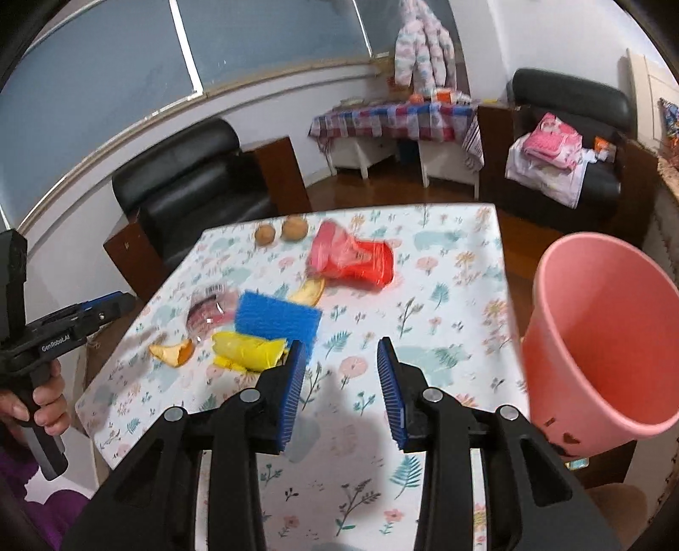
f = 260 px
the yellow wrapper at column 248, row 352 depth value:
0.21 m
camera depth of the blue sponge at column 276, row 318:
0.23 m
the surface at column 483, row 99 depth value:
1.24 m
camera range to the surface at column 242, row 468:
0.05 m
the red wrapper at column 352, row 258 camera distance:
0.28 m
